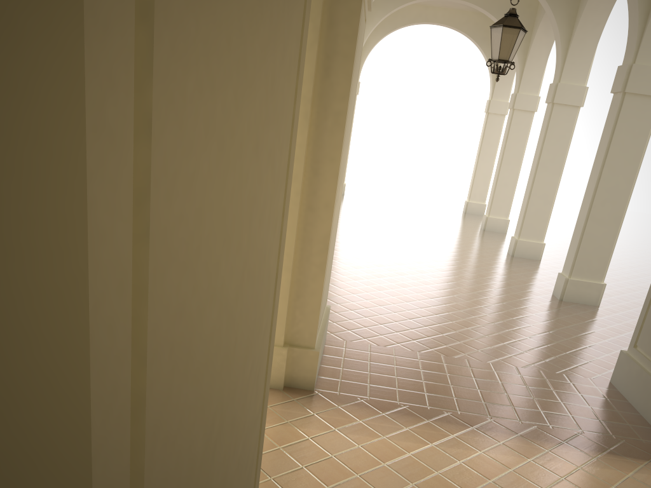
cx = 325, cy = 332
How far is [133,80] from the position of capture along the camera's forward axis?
0.55m

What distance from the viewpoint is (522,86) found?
15985mm

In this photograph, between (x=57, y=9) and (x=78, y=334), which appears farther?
(x=78, y=334)

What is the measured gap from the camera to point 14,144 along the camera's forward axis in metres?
0.48

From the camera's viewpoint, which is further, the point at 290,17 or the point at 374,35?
the point at 374,35

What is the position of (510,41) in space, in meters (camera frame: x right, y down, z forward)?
(2.42, -3.81, 7.28)

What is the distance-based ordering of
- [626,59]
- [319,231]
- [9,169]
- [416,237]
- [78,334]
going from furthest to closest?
[416,237]
[626,59]
[319,231]
[78,334]
[9,169]

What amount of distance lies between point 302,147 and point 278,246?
10.4 ft

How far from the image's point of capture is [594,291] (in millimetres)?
10138

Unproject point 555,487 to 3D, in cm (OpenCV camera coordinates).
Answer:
(184, 124, 446)

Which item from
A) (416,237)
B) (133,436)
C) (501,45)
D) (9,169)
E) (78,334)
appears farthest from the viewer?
(416,237)

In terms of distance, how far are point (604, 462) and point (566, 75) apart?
34.7 ft

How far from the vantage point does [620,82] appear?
9.07 metres

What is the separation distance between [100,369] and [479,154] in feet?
70.9

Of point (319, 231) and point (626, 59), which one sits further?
point (626, 59)

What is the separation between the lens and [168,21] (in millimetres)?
612

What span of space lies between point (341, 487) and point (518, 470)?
5.17ft

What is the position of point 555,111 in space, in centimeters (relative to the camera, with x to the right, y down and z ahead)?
(525, -504, 1268)

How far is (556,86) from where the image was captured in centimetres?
1251

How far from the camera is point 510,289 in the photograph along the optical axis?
1055cm

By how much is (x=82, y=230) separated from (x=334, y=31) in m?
4.58

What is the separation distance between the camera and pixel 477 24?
18.9 meters

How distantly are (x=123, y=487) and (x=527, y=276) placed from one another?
1211 centimetres
